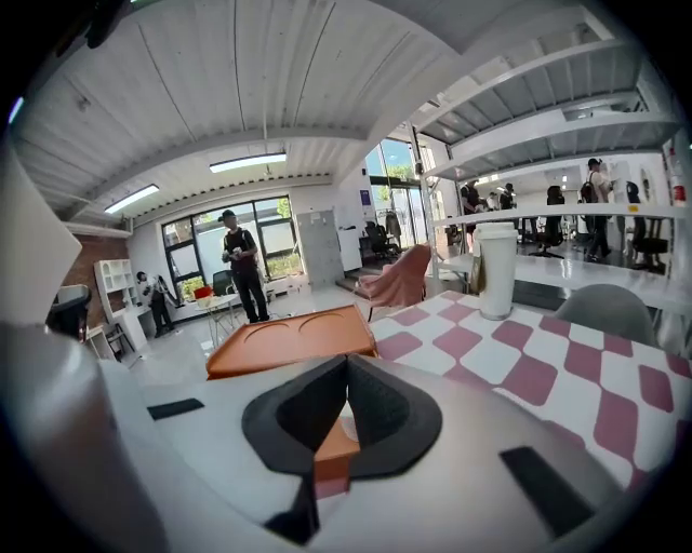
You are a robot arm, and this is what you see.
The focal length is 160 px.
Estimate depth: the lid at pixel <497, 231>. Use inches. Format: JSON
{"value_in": 9.0}
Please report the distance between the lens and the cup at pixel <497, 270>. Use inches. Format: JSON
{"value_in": 9.6}
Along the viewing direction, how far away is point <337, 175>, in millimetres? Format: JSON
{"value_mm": 3885}
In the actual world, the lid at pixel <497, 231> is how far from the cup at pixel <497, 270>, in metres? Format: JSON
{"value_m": 0.073}
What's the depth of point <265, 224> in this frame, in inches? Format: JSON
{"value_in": 157.5}
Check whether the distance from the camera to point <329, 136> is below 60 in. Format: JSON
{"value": false}
